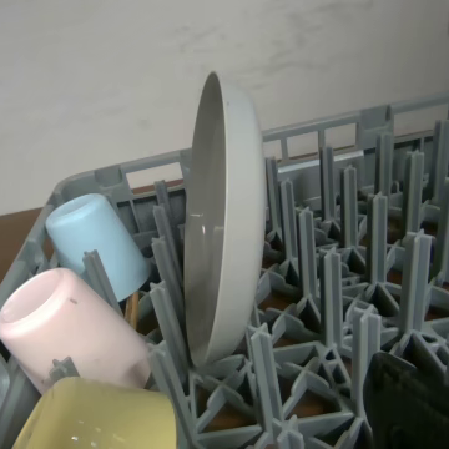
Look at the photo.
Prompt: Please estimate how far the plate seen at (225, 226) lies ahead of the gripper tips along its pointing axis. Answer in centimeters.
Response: 8.1cm

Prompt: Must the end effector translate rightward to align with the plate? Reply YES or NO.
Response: YES

